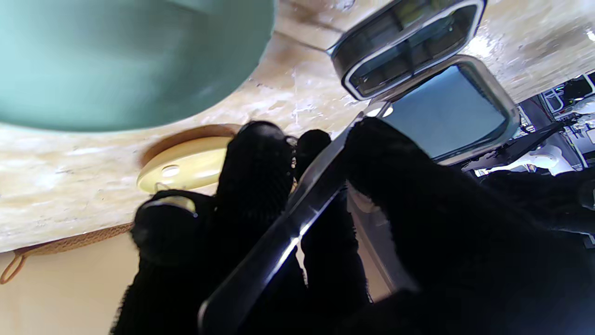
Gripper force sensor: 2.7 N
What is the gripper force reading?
2.7 N
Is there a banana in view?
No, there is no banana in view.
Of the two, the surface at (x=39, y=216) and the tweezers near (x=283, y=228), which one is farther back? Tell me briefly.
I'd go with the surface at (x=39, y=216).
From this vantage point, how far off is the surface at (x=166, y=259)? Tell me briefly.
The depth is 66 millimeters.
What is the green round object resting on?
A pale, marbled surface.
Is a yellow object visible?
Yes, a yellow object is visible.
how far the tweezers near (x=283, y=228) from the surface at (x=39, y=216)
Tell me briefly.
They're about 284 millimeters apart.
